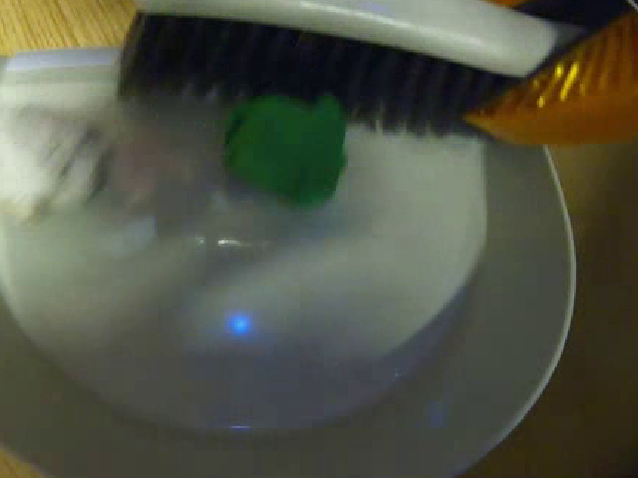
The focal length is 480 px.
(1) How much farther from the camera is the point at (333, 287) than the point at (52, 336)? Tell me briefly.
Solution: About 3.7 cm further away.
(2) Guess how far the point at (341, 233) is from the lens. Tell me briefly.
Solution: Depth: 18.9 cm.
(3) What is the true 3D distance from the point at (111, 213) to the point at (190, 262)? Tell me briefly.
Solution: Just about 3.7 cm.
(4) depth of the point at (111, 213)
Tell me briefly.
Solution: Roughly 16.6 cm from the viewpoint.
(5) distance camera the point at (108, 207)
Tell me briefly.
Solution: It's 16.5 cm away.
(6) How far is the point at (350, 283) from where the picture was taken? Tell me briefly.
Solution: That's 18.7 cm.
(7) distance from camera to the point at (190, 262)? Tell me briefly.
Solution: Close to 17.4 cm.
